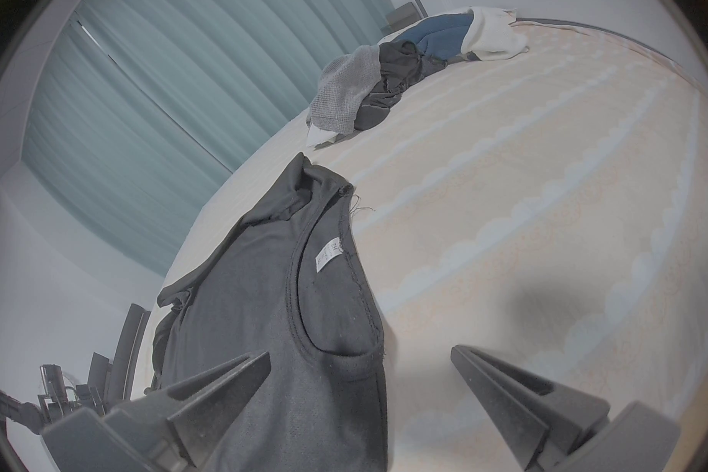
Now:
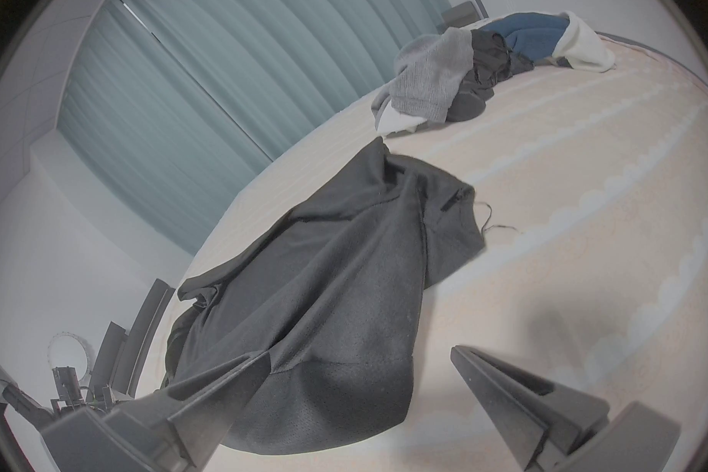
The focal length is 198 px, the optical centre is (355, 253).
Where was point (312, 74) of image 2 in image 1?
[263, 85]
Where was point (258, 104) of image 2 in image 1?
[213, 119]
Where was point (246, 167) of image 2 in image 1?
[209, 181]
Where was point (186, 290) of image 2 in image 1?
[164, 297]
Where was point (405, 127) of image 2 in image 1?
[326, 139]
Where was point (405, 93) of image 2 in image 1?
[319, 113]
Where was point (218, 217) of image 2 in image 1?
[186, 234]
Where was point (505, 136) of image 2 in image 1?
[390, 138]
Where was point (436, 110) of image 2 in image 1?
[343, 125]
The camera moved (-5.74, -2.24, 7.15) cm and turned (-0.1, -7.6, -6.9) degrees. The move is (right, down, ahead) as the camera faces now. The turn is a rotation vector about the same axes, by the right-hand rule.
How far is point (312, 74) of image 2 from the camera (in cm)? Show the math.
Same point in image 1: (263, 85)
Lens distortion: too large to triangulate
Depth by eye ≈ 98.1 cm
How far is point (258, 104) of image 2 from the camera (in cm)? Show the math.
Same point in image 1: (213, 119)
Lens distortion: too large to triangulate
Depth by eye ≈ 106.8 cm
